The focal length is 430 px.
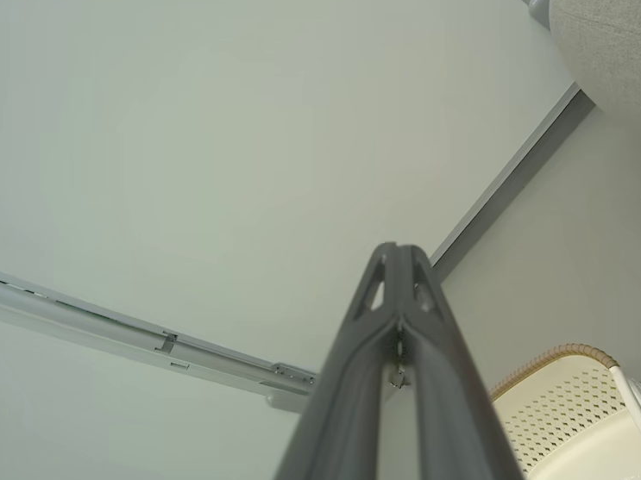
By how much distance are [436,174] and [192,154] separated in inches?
17.91

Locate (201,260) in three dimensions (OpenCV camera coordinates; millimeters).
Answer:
(-248, 43, 949)

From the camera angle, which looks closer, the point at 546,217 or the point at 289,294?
the point at 546,217

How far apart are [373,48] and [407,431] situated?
0.724 metres

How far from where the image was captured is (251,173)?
819 mm

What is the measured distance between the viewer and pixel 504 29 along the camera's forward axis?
2.075 ft

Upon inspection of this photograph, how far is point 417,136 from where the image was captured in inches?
29.55

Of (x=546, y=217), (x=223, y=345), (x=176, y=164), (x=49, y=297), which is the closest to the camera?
(x=546, y=217)

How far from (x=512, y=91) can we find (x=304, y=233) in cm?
48.4

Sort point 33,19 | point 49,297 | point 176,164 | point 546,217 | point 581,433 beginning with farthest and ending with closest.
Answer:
point 49,297, point 176,164, point 546,217, point 33,19, point 581,433

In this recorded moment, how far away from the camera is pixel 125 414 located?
31.64 inches

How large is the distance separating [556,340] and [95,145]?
2.672ft

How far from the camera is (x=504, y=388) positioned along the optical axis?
1.595 feet

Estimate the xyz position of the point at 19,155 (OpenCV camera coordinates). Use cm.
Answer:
(-49.3, -14.1, 75.6)

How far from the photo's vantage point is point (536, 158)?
2.690 ft

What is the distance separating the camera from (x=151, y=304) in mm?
1031

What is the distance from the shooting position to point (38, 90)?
2.292ft

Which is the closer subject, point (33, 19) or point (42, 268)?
point (33, 19)

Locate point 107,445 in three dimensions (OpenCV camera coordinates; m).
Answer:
(-0.346, 0.338, 0.756)

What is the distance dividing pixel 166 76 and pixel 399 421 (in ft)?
2.585

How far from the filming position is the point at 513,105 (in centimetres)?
70.0

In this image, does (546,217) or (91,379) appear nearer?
(546,217)

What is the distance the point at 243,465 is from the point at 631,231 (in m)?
0.782
